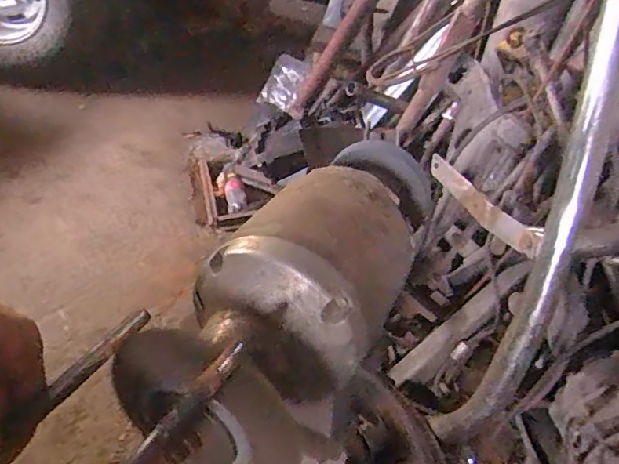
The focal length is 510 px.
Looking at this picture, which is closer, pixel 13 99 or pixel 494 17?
pixel 494 17

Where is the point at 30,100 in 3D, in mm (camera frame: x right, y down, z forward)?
(-1077, -510, 2057)

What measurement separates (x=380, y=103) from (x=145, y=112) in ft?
3.311

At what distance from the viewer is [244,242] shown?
41.6 centimetres

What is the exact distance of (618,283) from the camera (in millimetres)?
965

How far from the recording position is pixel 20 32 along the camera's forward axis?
2034mm

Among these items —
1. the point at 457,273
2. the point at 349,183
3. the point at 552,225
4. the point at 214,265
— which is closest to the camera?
the point at 214,265

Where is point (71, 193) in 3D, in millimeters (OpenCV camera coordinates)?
(-698, -112, 1556)

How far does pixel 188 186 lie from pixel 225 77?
755 mm

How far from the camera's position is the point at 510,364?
74.5cm

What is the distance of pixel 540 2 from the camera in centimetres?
117.4

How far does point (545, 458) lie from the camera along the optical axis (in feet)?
3.079

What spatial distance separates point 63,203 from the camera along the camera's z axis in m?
1.522

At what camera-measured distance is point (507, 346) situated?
0.740 meters

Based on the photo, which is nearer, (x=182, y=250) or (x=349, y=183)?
(x=349, y=183)

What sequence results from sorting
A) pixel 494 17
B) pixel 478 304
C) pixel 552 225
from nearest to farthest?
1. pixel 552 225
2. pixel 478 304
3. pixel 494 17

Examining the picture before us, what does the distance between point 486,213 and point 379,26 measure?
1359 mm

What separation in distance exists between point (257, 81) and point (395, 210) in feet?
5.756

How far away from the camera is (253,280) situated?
0.392 m

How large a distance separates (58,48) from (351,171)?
77.88 inches

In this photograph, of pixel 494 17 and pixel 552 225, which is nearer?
pixel 552 225

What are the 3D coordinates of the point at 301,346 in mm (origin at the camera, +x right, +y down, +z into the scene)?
(-6, 86, 388)

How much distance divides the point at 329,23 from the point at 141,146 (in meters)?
0.822
